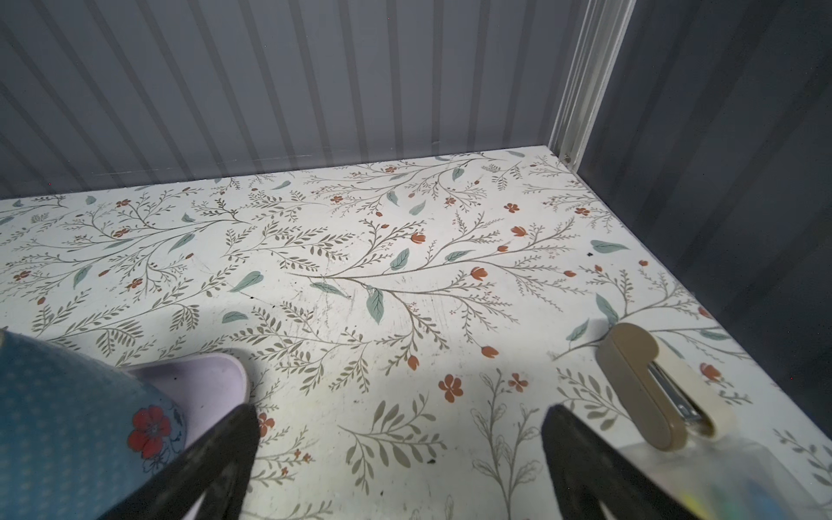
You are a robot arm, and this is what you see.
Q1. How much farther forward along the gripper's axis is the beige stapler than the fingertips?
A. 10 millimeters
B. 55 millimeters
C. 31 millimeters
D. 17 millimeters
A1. B

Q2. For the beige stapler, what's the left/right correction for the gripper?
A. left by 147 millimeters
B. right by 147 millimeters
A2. B

